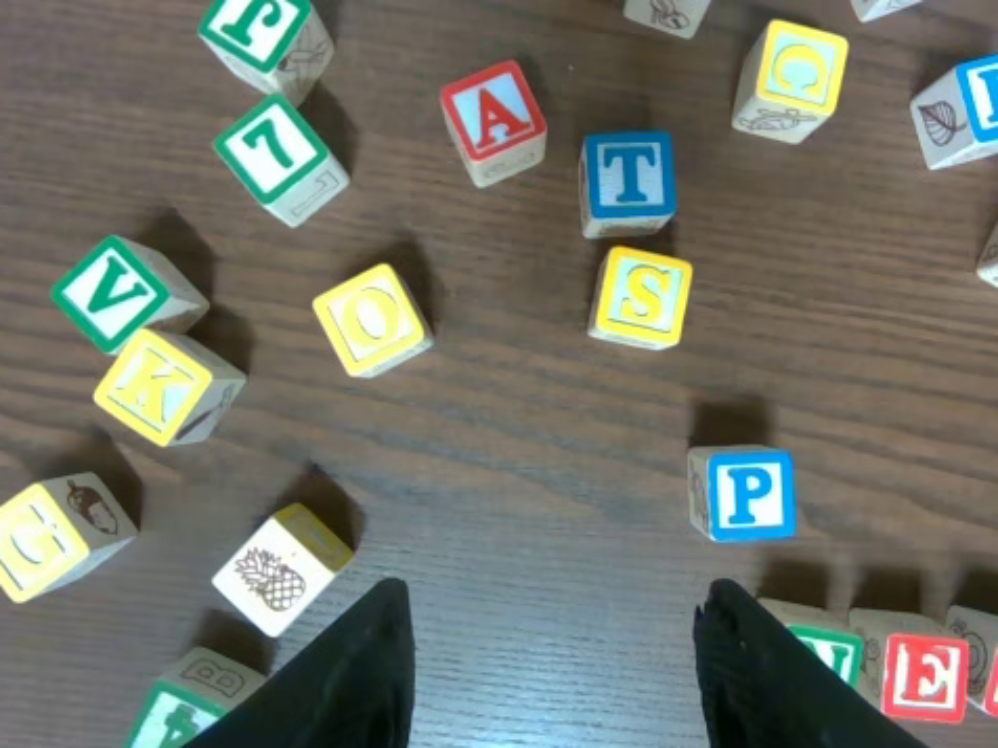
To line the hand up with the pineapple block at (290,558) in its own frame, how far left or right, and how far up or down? The gripper should go 86 millimeters to the left and 82 millimeters down.
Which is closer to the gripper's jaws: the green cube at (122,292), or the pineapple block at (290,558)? The nearer one: the pineapple block.
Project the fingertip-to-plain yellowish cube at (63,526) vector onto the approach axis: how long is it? 108 millimeters ahead.
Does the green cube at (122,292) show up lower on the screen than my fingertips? No.
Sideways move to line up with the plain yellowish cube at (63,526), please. Best guess: 161 millimeters to the left.
